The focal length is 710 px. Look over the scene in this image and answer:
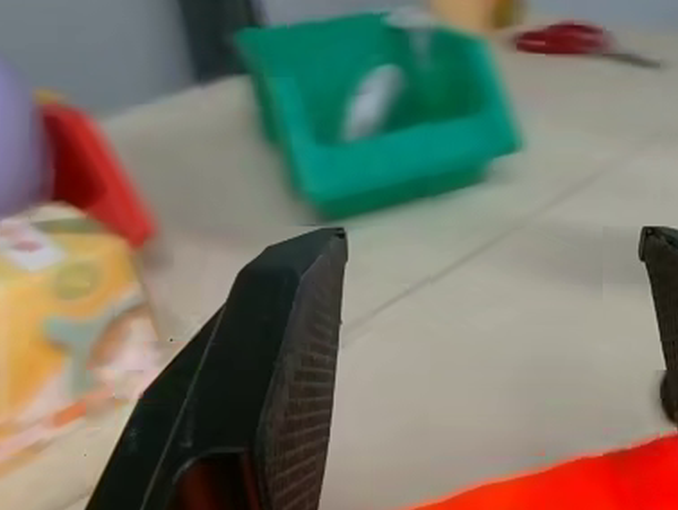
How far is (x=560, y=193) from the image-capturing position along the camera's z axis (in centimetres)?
36.7

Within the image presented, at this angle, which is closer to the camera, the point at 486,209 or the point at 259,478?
the point at 259,478

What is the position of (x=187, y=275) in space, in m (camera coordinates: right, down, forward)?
(-0.070, 0.009, 0.346)

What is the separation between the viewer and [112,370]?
0.262 metres

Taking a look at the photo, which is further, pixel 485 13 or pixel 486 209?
pixel 485 13

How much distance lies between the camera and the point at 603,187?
1.193 feet

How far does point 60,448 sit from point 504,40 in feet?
1.811

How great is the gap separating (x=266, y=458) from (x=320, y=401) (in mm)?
19

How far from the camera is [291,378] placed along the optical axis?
0.234 ft

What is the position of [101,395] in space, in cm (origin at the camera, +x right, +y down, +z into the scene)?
(-8.2, 4.8, 26.1)

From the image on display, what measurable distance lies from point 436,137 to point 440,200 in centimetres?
3.6

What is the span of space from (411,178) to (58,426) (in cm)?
19.7

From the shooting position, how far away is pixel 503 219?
351mm

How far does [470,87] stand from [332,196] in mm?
106

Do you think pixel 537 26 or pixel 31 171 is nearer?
pixel 31 171

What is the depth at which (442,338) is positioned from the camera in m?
0.272

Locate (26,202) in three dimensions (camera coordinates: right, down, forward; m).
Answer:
(-0.130, -0.023, 0.313)

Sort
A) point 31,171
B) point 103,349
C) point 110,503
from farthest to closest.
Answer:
point 31,171 > point 103,349 > point 110,503

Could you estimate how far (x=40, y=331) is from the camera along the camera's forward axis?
0.242 meters

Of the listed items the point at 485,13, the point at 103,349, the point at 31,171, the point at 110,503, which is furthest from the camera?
the point at 485,13

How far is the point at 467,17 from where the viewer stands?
0.639m

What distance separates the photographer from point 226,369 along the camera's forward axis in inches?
2.71

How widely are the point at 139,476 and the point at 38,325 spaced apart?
0.194 m
